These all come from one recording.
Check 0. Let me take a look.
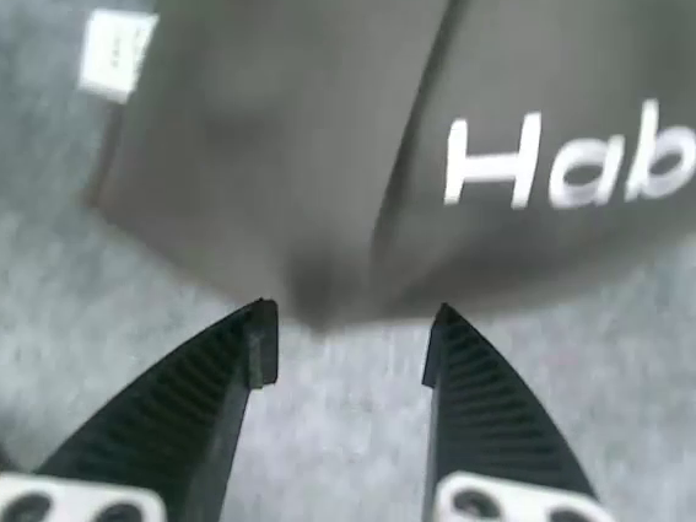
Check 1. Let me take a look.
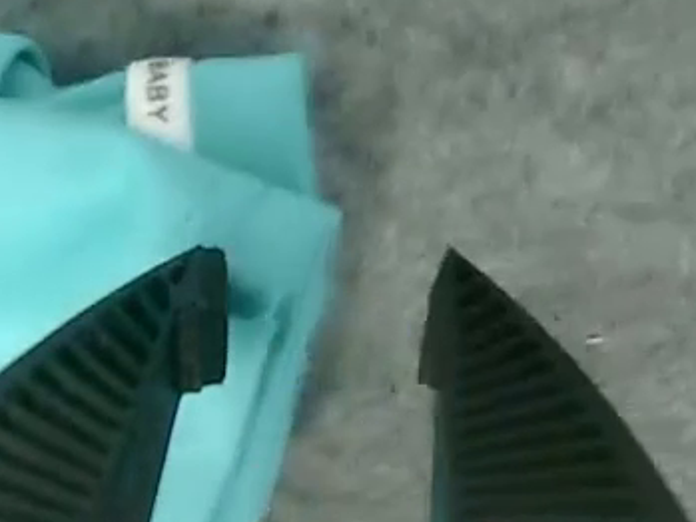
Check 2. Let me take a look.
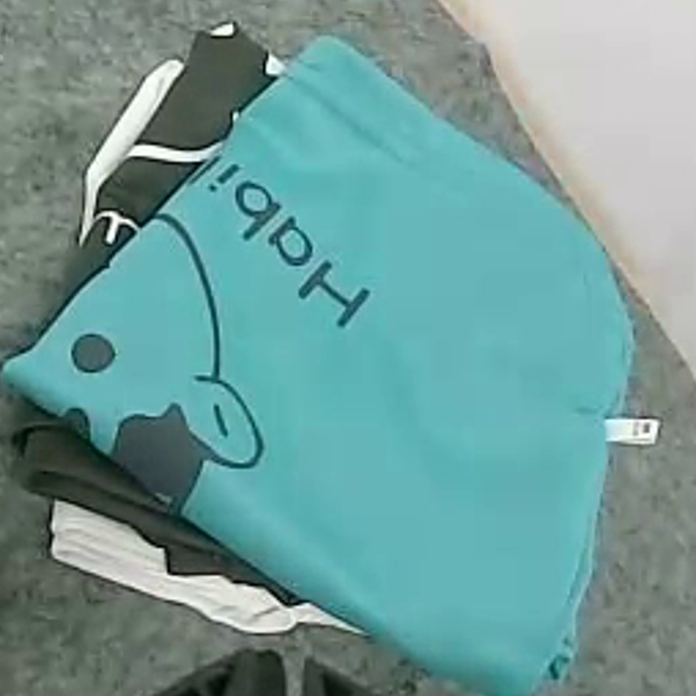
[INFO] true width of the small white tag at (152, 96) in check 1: 0.4 inches
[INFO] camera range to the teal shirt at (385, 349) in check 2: 12.9 inches
